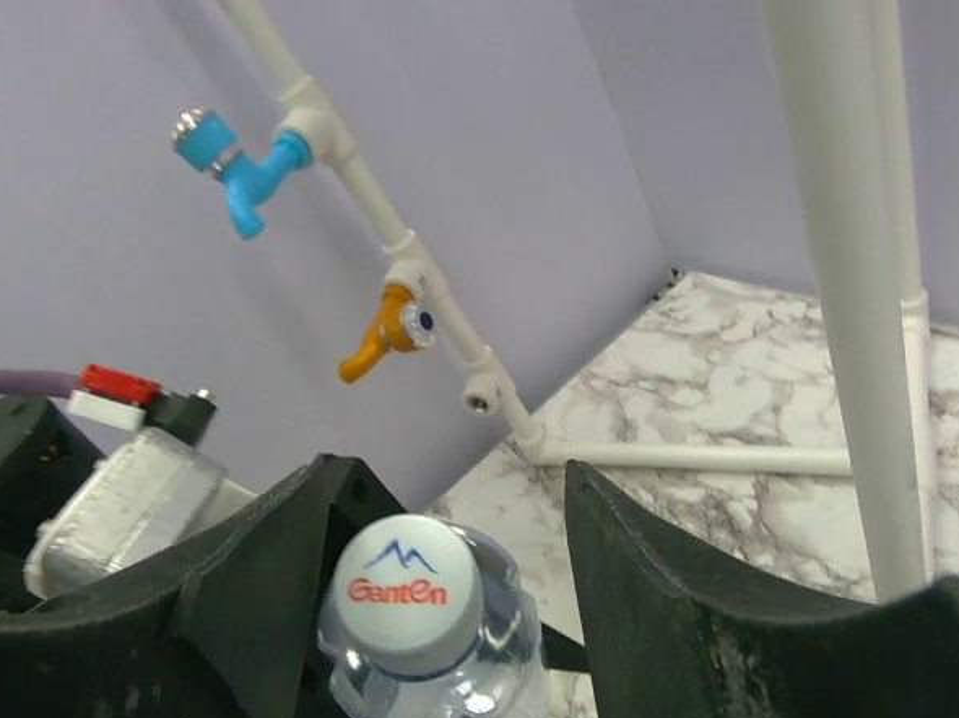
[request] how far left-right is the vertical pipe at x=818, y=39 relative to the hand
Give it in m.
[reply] 0.10 meters to the right
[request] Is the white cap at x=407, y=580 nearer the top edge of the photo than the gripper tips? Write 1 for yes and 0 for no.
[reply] 0
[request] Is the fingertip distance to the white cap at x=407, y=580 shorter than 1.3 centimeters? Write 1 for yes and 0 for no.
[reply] 0
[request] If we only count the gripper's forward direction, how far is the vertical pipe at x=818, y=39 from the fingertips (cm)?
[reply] around 10 centimeters
